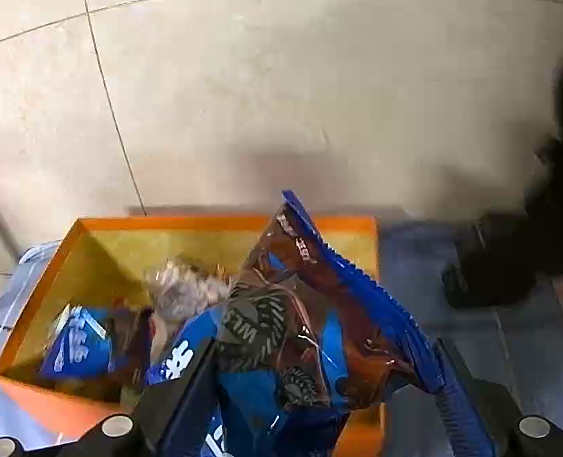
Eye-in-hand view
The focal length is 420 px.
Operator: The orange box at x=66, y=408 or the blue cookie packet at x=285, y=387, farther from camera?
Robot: The orange box.
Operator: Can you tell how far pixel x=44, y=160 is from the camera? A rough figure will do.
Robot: 499 mm.
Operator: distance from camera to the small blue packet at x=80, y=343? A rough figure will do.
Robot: 330 mm.
